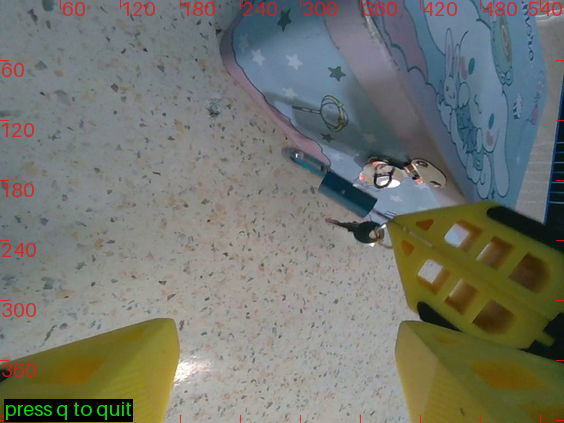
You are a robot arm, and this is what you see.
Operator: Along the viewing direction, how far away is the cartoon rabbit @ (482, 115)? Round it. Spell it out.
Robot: sixteen centimetres
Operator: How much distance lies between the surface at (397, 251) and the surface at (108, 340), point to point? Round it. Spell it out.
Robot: eleven centimetres
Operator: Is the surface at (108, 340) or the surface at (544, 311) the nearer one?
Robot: the surface at (108, 340)
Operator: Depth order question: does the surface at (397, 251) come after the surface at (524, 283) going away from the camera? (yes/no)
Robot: yes
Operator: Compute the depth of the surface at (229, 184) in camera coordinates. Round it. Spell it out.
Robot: sixteen centimetres
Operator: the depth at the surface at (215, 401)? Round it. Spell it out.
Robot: sixteen centimetres
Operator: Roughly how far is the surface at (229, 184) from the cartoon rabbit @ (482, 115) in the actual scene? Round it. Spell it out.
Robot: twelve centimetres
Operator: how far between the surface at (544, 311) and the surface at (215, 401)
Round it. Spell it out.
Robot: fourteen centimetres
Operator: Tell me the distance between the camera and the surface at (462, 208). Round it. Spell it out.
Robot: thirteen centimetres
